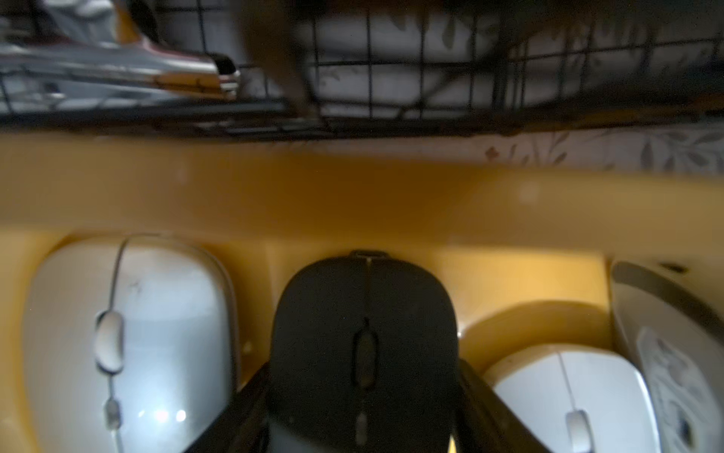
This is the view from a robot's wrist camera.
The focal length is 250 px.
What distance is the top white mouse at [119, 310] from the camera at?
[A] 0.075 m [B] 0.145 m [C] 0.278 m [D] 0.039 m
A
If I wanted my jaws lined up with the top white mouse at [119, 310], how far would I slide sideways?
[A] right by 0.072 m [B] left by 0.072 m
B
